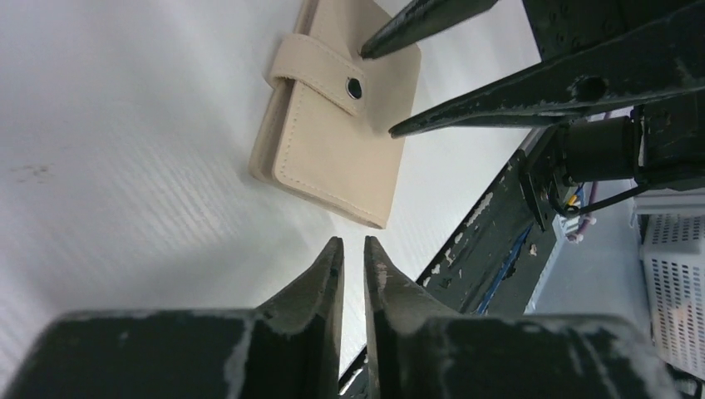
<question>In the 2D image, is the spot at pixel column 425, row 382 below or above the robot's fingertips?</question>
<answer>below</answer>
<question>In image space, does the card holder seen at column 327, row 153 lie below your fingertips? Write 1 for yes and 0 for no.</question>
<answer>0</answer>
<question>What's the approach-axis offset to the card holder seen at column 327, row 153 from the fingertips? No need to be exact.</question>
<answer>3 centimeters</answer>
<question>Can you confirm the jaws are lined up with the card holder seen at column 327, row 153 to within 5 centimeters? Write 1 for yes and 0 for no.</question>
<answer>1</answer>
